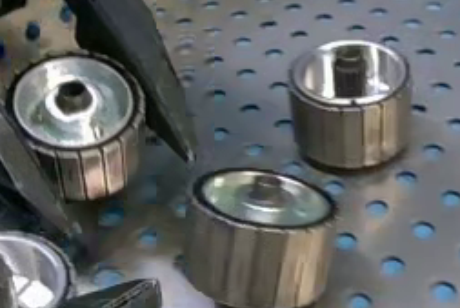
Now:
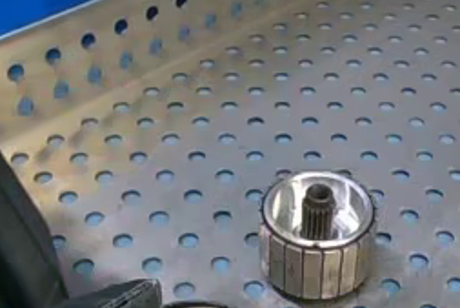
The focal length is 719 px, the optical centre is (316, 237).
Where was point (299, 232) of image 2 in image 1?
[333, 95]
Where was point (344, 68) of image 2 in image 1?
out of view
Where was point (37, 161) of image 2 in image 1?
hidden
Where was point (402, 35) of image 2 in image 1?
out of view
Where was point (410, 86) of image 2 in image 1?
out of view
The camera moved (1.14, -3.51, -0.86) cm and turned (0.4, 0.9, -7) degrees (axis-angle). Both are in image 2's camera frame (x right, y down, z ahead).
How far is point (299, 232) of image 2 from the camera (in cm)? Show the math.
Match in image 1: (333, 95)
Lens distortion: small
Without the rotation = (333, 95) rotated by (-0.4, -0.9, 7) degrees = (339, 103)
Shift in y = 103 − 232 = -129 px
Pixels from centre = 103 − 237 = -134 px
Depth = (focal length × move down − pixels from centre × move ahead) ÷ shift = (719 × (-3.51) − (-134) × (-0.86)) ÷ (-129) = (-2523.69 − 115.24) ÷ (-129) = -2638.93 ÷ (-129) = 20.5 cm
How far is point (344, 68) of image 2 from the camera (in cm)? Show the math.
Match in image 1: out of view, so can't triangulate
Estimated depth ≈ 30.5 cm
